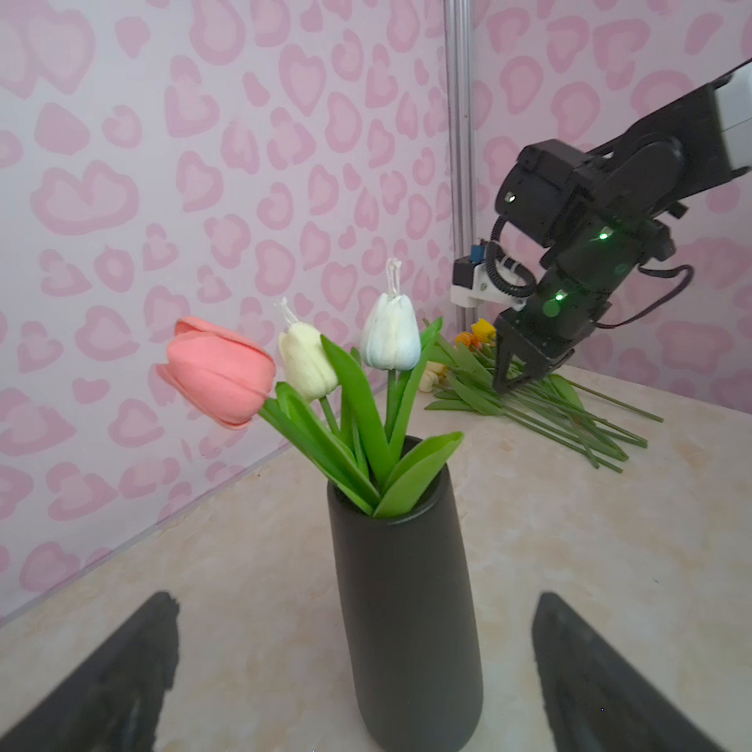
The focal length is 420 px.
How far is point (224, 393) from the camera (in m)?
0.166
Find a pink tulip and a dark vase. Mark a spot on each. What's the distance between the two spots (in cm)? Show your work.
Pink tulip: at (222, 371), depth ~ 16.6 cm
Dark vase: at (401, 557), depth ~ 22.0 cm
Difference in the image plane ~ 11.9 cm
Depth difference = 22.0 - 16.6 = 5.4 cm
Distance = sqrt(difference in the image plane**2 + depth difference**2) = sqrt(11.9**2 + 5.4**2) = 13.1 cm
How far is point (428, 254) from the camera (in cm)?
78.6
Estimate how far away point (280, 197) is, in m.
0.581
